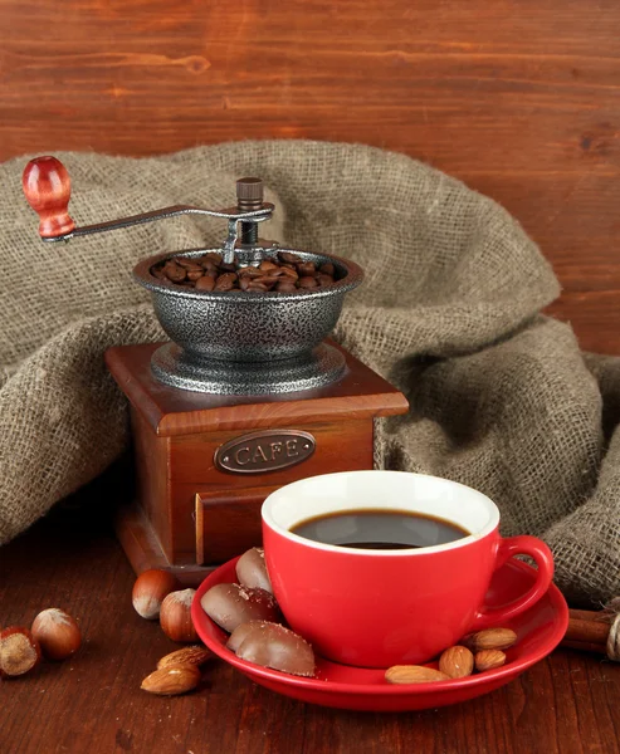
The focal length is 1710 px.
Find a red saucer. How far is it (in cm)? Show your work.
Position in the image: (372, 682)
Opposite edges: (214, 652), (561, 637)
Apparent size = √((561 - 214)² + (652 - 637)²) = 347 px
True size ≈ 13.8 cm
Depth = focal length × true size / apparent size = 1710 × 13.8 / 347 = 68.0 cm
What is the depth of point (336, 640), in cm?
69.5
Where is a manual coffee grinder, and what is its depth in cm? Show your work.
Position in the image: (226, 387)
Opposite edges: (189, 206), (257, 542)
Apparent size = √((257 - 189)² + (542 - 206)²) = 343 px
True size ≈ 16.1 cm
Depth = focal length × true size / apparent size = 1710 × 16.1 / 343 = 80.3 cm
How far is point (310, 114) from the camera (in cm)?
109.4
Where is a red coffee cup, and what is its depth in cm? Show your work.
Position in the image: (390, 579)
Opposite edges: (267, 562), (551, 577)
Apparent size = √((551 - 267)² + (577 - 562)²) = 284 px
True size ≈ 11.5 cm
Depth = focal length × true size / apparent size = 1710 × 11.5 / 284 = 69.2 cm
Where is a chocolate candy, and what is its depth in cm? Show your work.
Position in the image: (273, 647)
Opposite edges: (233, 633), (315, 664)
Apparent size = √((315 - 233)² + (664 - 633)²) = 88 px
True size ≈ 3.5 cm
Depth = focal length × true size / apparent size = 1710 × 3.5 / 88 = 68.0 cm
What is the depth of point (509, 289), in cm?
100.9
